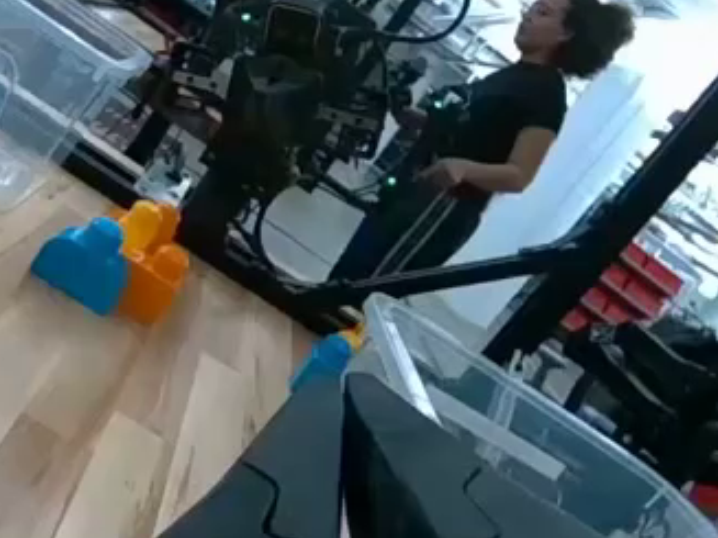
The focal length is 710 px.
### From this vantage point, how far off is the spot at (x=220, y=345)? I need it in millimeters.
About 598 mm from the camera.

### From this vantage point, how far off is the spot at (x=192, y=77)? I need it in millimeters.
About 589 mm from the camera.

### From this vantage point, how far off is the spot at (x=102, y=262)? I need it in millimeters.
About 476 mm from the camera.

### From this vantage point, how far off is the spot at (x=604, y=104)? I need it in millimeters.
About 5246 mm from the camera.

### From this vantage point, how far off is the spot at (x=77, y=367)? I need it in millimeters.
About 427 mm from the camera.

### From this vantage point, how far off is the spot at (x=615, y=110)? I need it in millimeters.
About 5187 mm from the camera.

